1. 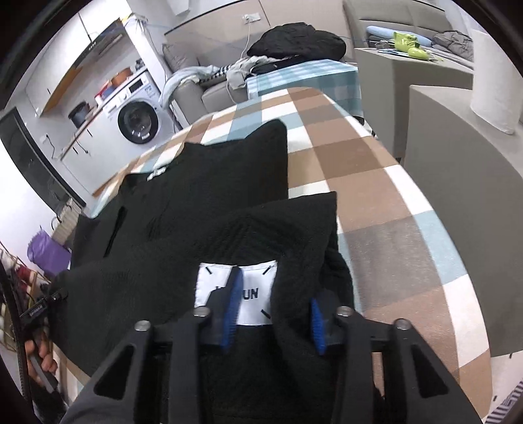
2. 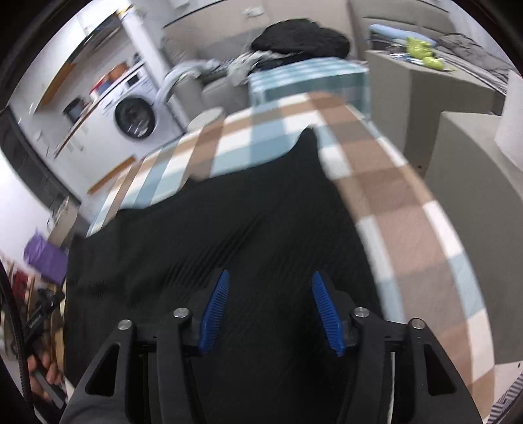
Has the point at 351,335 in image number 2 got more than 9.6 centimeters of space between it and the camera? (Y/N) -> N
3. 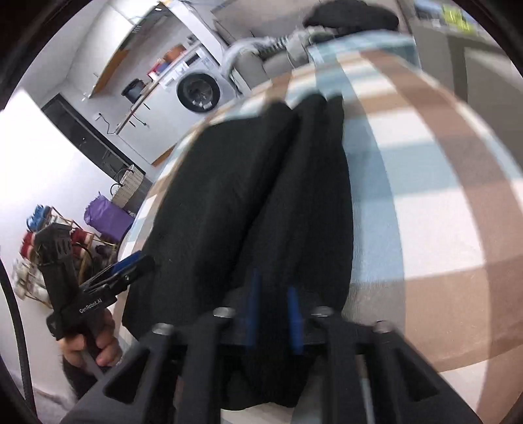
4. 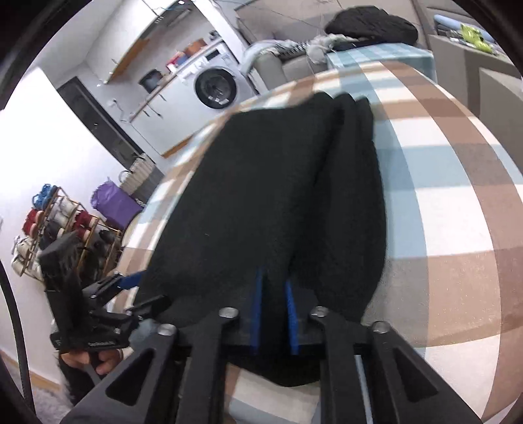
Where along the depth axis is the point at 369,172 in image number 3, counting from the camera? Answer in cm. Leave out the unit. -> 17.2
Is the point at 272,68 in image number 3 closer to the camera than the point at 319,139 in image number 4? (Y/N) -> N
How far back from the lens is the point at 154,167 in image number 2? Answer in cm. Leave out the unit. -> 44.6
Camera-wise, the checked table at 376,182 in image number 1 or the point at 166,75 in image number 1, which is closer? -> checked table at 376,182 in image number 1
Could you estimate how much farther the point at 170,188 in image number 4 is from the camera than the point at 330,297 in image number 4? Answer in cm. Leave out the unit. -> 31.3
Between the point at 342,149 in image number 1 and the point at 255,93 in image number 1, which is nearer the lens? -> point at 342,149 in image number 1
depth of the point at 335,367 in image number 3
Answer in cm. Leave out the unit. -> 4.6
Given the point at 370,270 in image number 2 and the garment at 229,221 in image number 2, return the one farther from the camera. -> garment at 229,221 in image number 2
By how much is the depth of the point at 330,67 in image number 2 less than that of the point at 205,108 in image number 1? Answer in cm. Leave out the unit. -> 63.6
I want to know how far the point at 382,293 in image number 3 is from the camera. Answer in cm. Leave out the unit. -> 11.7
